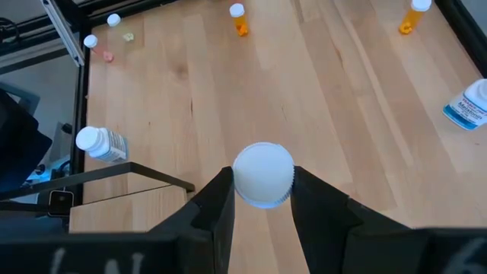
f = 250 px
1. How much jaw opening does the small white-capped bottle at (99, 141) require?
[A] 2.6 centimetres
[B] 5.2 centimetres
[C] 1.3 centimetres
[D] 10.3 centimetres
[B] 5.2 centimetres
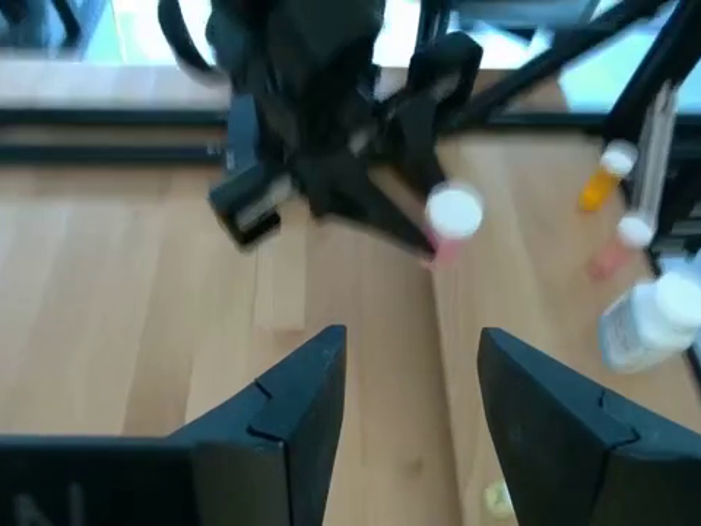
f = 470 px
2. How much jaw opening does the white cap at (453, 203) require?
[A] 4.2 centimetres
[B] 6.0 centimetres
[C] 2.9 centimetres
[C] 2.9 centimetres
